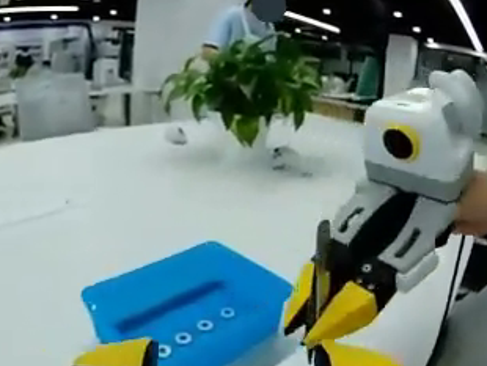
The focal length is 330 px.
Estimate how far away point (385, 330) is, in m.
0.31
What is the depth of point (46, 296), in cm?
31.9
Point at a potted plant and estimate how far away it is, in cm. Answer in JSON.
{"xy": [255, 84], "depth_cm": 69.8}
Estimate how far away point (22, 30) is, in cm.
385.6
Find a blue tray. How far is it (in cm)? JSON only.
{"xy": [209, 303], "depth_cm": 34.2}
